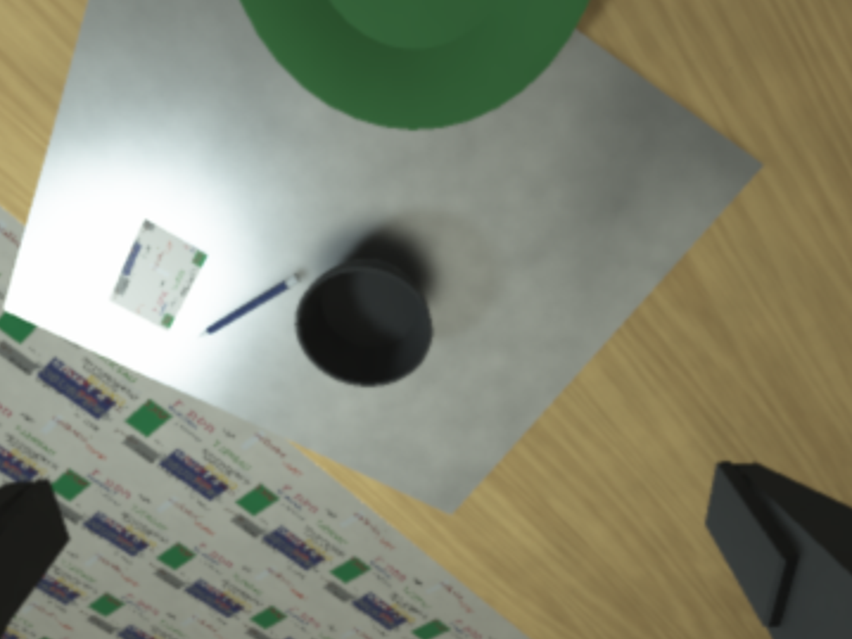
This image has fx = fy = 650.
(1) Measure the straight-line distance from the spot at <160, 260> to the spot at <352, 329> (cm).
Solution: Around 15.8 centimeters.
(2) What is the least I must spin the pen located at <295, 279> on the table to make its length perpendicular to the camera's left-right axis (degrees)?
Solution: Around 54 degrees.
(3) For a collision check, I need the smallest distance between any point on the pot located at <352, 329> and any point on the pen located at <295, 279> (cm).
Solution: Around 1.5 centimeters.
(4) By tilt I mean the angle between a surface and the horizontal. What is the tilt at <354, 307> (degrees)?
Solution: Around 0 degrees.
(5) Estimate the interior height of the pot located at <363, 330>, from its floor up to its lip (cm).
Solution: Around 3.8 centimeters.
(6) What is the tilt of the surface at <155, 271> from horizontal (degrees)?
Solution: Around 0 degrees.
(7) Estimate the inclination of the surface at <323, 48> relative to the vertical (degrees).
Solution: Around 77 degrees.
